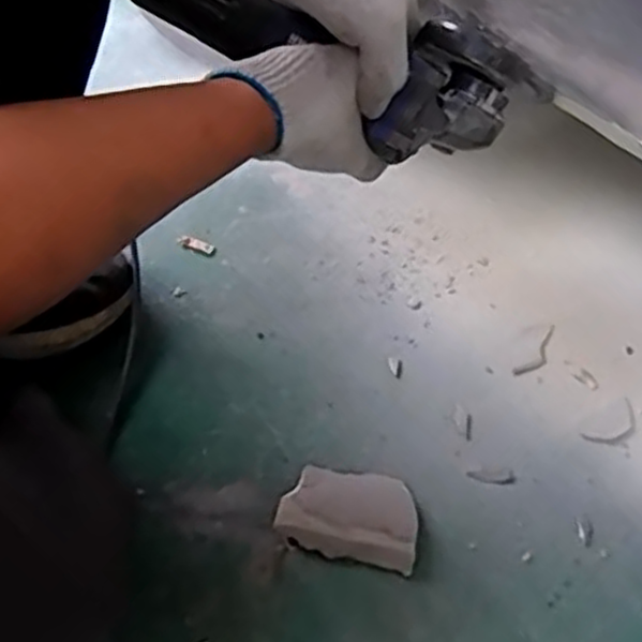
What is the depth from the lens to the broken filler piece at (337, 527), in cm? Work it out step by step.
Edge pixels: (280, 499), (419, 531)
True size across the line of sight ≈ 10.7 cm
Size in pixels = √((419 − 280)² + (531 − 499)²) = 143 px
Focal length ≈ 780 px
Distance from the camera = focal length × true size / size in pixels = 780 × 10.7 / 143 = 58.4 cm
